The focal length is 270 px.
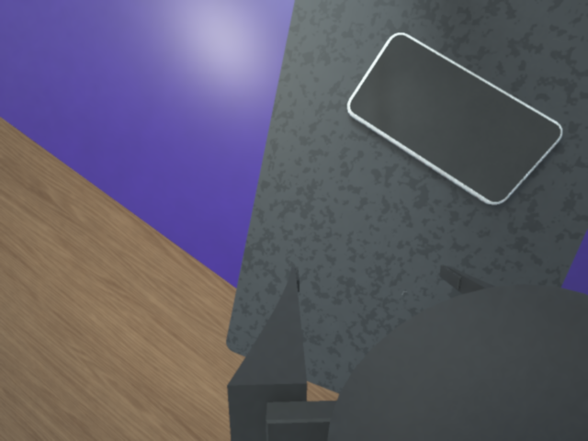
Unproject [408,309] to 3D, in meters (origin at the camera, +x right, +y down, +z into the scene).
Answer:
(0.113, 0.088, 0.264)

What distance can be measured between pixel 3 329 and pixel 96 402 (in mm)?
778

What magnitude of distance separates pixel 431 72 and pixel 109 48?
343 mm

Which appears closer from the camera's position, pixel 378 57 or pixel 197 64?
pixel 378 57

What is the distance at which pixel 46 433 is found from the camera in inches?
67.36

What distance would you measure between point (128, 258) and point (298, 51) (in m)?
1.45

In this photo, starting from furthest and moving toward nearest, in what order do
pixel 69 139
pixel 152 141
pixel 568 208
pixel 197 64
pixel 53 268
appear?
pixel 53 268
pixel 69 139
pixel 152 141
pixel 197 64
pixel 568 208

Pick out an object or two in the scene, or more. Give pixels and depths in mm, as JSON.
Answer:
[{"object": "phone", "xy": [452, 119], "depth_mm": 226}]

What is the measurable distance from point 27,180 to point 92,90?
66.12 inches

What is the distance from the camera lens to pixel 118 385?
1504 millimetres

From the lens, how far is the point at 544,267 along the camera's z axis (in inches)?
9.12

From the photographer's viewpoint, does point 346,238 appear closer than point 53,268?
Yes

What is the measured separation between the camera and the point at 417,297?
10.23 inches

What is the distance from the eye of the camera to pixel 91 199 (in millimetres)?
1375

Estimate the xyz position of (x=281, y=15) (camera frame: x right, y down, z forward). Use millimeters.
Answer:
(-12, -197, 255)

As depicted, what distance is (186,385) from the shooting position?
54.75 inches

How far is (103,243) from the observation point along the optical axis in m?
1.40

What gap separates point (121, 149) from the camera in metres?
0.32
